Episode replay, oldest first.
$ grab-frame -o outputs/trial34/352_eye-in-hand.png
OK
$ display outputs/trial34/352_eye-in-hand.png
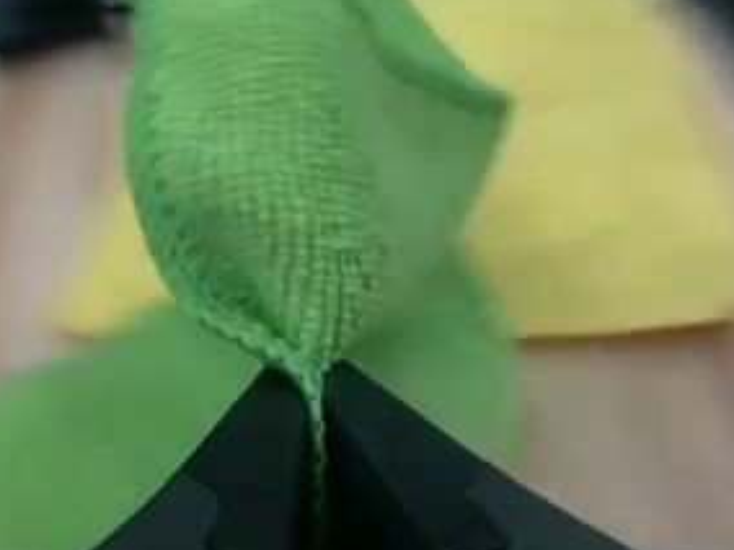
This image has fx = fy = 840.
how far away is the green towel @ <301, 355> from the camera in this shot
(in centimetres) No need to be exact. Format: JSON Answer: {"answer_cm": 11}
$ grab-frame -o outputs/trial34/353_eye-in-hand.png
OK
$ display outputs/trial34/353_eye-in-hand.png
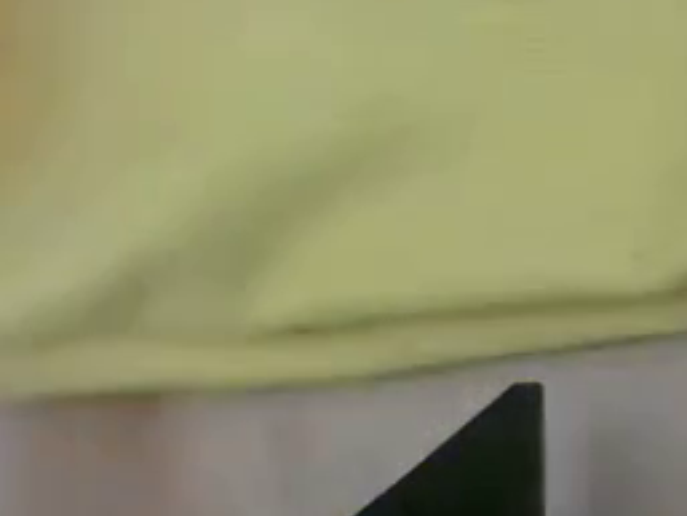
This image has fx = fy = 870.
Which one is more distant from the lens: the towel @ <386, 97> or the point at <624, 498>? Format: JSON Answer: {"answer": "towel @ <386, 97>"}
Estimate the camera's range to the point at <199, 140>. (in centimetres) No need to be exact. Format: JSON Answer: {"answer_cm": 15}
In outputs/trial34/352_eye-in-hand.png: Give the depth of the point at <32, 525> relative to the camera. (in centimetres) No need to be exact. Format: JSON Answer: {"answer_cm": 28}
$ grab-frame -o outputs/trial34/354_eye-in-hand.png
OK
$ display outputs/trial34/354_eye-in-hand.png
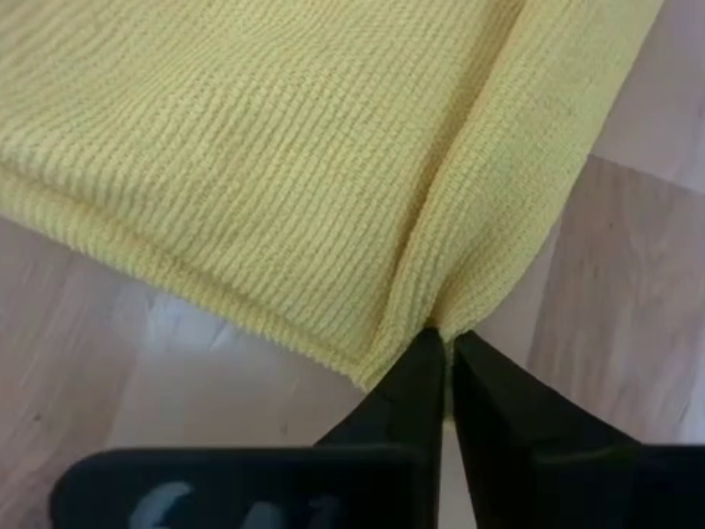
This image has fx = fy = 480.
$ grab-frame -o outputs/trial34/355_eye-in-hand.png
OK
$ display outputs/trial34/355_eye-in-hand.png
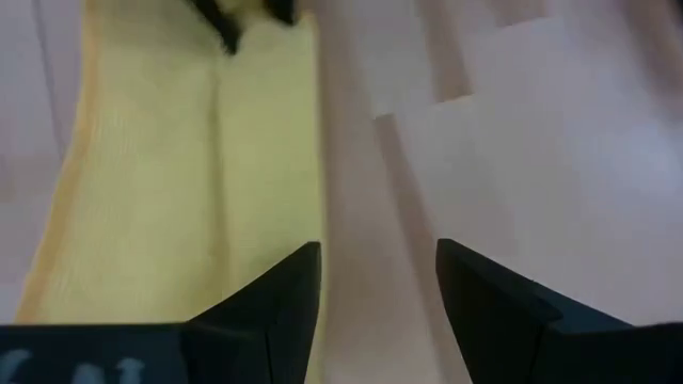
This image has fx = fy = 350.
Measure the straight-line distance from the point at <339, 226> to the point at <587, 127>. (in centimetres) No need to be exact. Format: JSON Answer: {"answer_cm": 11}
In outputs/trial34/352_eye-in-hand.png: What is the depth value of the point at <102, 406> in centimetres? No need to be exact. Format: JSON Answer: {"answer_cm": 32}
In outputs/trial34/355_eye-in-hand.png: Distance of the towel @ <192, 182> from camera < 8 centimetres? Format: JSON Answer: {"answer": false}
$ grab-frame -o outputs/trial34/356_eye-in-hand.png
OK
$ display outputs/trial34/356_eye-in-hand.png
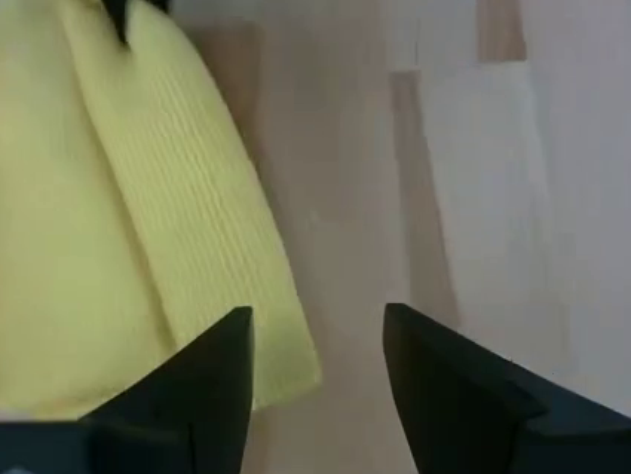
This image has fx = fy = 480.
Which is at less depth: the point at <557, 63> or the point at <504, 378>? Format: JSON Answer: {"answer": "point at <504, 378>"}
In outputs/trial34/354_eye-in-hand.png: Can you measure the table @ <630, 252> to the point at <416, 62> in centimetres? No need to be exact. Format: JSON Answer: {"answer_cm": 7}
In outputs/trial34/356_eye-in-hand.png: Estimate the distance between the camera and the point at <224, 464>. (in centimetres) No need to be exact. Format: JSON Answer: {"answer_cm": 7}
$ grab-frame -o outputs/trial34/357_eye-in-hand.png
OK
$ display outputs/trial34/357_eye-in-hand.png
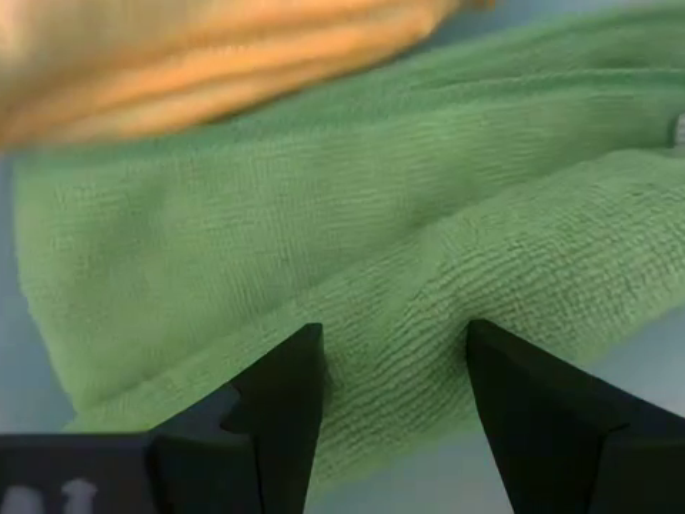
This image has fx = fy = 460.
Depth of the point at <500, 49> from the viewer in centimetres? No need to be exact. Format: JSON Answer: {"answer_cm": 13}
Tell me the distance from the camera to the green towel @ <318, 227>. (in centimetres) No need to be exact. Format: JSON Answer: {"answer_cm": 14}
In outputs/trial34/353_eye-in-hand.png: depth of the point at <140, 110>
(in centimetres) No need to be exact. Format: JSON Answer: {"answer_cm": 15}
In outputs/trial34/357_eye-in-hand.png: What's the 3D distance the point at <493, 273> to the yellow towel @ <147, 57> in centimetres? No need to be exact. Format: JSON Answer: {"answer_cm": 10}
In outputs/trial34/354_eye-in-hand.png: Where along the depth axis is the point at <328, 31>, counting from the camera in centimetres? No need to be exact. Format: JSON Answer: {"answer_cm": 11}
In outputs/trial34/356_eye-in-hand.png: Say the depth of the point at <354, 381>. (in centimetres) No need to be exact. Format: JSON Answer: {"answer_cm": 14}
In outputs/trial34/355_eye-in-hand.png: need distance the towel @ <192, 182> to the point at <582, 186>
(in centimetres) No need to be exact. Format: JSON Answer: {"answer_cm": 16}
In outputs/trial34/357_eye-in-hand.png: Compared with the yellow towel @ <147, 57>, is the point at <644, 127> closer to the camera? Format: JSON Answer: {"answer": false}
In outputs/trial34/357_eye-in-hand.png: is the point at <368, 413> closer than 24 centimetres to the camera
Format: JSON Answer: {"answer": true}
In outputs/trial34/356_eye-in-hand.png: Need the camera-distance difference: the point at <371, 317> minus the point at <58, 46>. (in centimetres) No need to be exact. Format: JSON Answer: {"answer_cm": -2}
